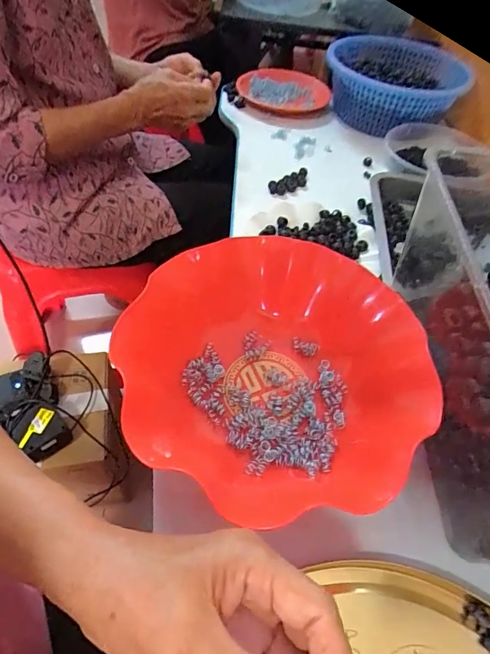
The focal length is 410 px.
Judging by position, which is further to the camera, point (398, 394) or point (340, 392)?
point (340, 392)

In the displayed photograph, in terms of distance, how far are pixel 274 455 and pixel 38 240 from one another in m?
0.551

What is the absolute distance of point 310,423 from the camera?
1.059 ft

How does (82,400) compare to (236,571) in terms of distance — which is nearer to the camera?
(236,571)

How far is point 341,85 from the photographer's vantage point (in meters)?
0.761

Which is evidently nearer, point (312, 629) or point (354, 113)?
point (312, 629)

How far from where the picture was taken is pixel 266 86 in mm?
875

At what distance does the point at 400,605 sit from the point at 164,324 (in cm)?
25.4

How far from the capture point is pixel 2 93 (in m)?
0.505

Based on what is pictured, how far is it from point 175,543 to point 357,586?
0.477 ft

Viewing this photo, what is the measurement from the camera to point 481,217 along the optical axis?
0.630m

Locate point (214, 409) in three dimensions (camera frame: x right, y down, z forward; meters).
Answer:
(-0.024, 0.065, 0.326)

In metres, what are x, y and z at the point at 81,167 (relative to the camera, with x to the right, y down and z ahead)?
(-0.261, -0.255, 0.655)

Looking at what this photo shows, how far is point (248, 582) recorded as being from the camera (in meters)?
0.184

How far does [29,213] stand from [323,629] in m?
0.654

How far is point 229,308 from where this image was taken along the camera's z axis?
1.194 feet

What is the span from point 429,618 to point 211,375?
22.2cm

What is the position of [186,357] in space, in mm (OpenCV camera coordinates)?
(-49, 25, 340)

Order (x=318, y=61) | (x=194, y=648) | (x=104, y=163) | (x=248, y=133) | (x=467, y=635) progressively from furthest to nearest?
1. (x=318, y=61)
2. (x=248, y=133)
3. (x=104, y=163)
4. (x=467, y=635)
5. (x=194, y=648)

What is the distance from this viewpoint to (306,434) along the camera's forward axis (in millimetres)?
318

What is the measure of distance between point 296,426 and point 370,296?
0.126 metres

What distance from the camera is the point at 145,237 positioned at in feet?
2.293

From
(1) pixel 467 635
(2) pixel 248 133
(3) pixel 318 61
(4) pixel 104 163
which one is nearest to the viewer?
(1) pixel 467 635
